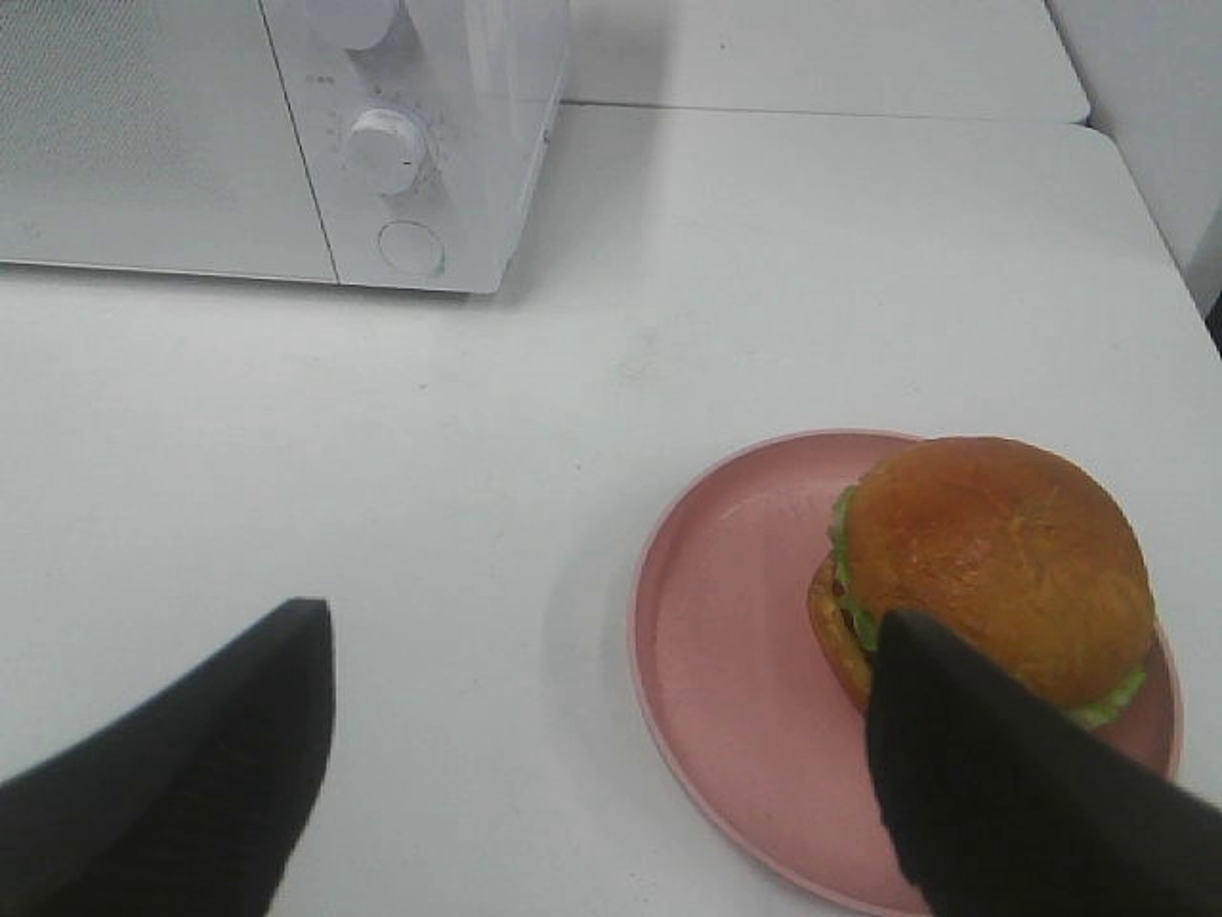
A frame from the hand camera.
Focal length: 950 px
Prompt: Is it the round button at (x=409, y=247) or the pink plate that's closer to the camera?
Response: pink plate

Prompt: How wide is the round button at (x=409, y=247), so I know how far to open the claw in centimetres?
Response: 3.4

Prompt: For the log: distance between the burger at (x=986, y=533) and the pink plate at (x=753, y=721) in centimetres?
Response: 11.8

